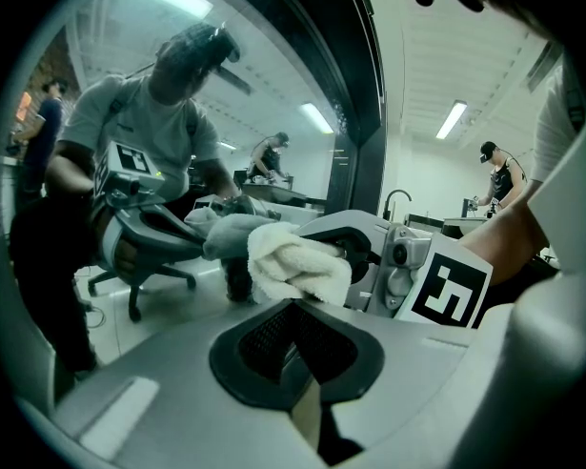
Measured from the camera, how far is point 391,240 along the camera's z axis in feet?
0.379

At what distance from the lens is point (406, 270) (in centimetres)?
10.2

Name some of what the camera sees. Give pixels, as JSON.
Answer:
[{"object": "cloth", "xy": [287, 259]}]

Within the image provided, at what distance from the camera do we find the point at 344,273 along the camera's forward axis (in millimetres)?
86

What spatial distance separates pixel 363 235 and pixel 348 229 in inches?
0.63

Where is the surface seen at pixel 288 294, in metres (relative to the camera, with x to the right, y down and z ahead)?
(-0.003, 0.042, 0.098)

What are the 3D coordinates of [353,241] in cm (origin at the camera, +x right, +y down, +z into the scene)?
(6.2, 0.8, 14.4)

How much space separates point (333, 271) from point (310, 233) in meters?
0.068

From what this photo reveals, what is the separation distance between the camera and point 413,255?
9.1 centimetres

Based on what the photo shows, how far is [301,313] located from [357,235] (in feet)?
0.288

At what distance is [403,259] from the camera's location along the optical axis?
0.323ft

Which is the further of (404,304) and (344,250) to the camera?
(344,250)

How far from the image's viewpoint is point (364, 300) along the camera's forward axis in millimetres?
124

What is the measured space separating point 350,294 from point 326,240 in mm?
58

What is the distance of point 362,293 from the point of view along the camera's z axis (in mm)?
125

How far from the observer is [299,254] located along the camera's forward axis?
85 mm
